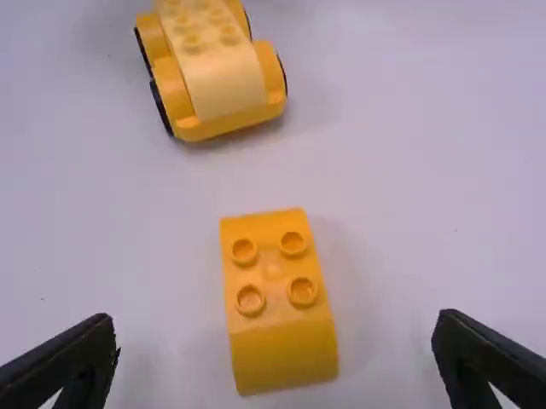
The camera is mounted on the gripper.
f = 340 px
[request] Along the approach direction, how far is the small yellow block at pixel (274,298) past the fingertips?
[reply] About 10 millimetres
